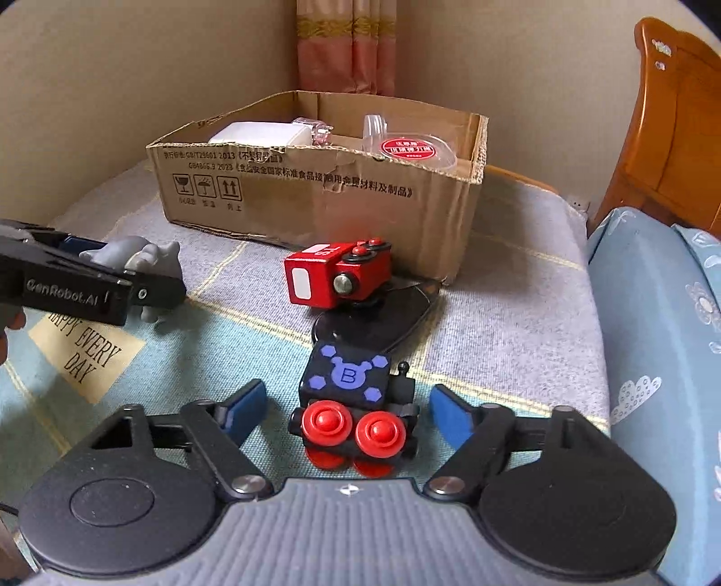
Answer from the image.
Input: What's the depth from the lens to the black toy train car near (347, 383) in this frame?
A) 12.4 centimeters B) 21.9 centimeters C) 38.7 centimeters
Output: A
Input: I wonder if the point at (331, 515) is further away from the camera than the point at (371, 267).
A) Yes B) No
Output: B
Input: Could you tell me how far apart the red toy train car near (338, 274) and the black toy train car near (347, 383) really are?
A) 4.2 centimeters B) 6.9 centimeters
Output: B
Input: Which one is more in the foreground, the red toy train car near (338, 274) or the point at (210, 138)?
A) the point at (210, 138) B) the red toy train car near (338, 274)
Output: B
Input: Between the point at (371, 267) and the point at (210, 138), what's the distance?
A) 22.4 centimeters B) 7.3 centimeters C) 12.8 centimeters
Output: A
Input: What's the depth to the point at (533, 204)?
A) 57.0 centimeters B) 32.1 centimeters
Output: B
